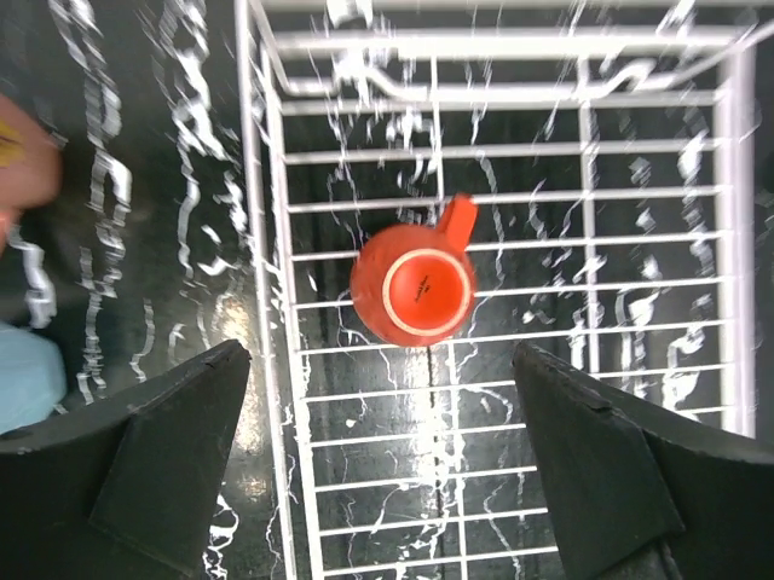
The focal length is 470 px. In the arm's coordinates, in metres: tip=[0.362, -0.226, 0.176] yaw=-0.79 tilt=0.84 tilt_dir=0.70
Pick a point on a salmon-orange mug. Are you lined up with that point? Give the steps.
Salmon-orange mug: at (413, 280)
Going straight down, the gripper lands at: (370, 330)
Error right in the image ~ 0.017 m
Error up in the image ~ 0.023 m
Image right, in the arm's axes = (cos(yaw), sin(yaw)) = (cos(-0.79), sin(-0.79)) = (0.704, -0.710)
Image up, in the arm's axes = (-sin(yaw), cos(yaw)) = (0.710, 0.704)
Move = error right * image right + error up * image up = 0.017 * (0.704, -0.710) + 0.023 * (0.710, 0.704) = (0.028, 0.004) m
New position = tip + move = (0.362, -0.226) + (0.028, 0.004) = (0.390, -0.222) m
Distance to move = sqrt(0.028**2 + 0.004**2) = 0.028 m
Lined up (within 0.02 m)? 0.028 >= 0.02, so no
